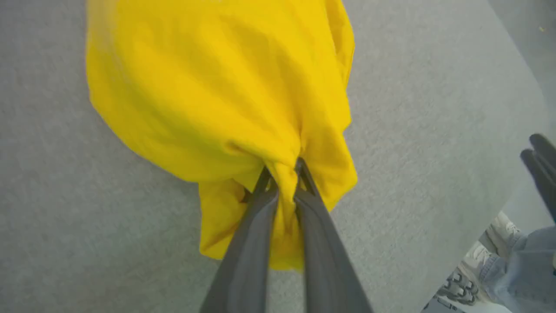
Prompt: Distance from the surface at column 389, row 247 to the surface at column 500, row 183, in m? Tell me briefly.
Response: It comes to 0.195 m.

Prompt: distance from the surface at column 198, row 303 to the surface at column 114, row 243, in m? Tell me briefly.
Response: About 0.059 m, straight-line.

Prompt: How far off is the surface at column 149, row 238 from whoever took this picture, in m? Tell me briefly.
Response: Around 0.118 m.

